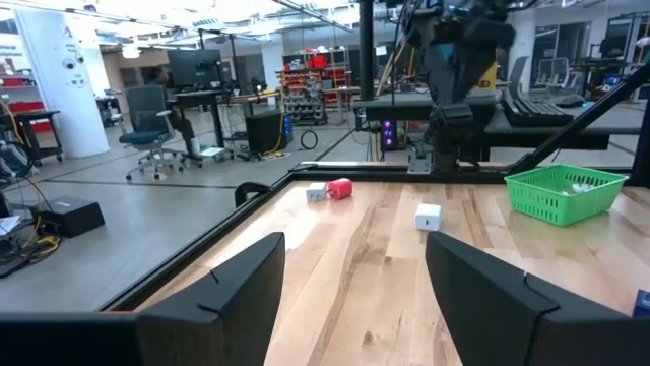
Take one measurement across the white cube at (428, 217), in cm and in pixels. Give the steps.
Physical size ~ 3.8 cm
Edge pixels: (415, 217), (441, 217)
Size in pixels = 441 - 415 = 26 px
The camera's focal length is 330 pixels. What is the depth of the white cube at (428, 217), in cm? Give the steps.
Depth = focal length * physical size / size in pixels = 330 * 3.8 / 26 = 48.2 cm
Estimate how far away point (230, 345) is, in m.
0.062
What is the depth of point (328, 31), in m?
4.736
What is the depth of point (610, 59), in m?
3.629
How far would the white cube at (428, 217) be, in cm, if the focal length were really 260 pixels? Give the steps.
Depth = focal length * physical size / size in pixels = 260 * 3.8 / 26 = 38.0 cm
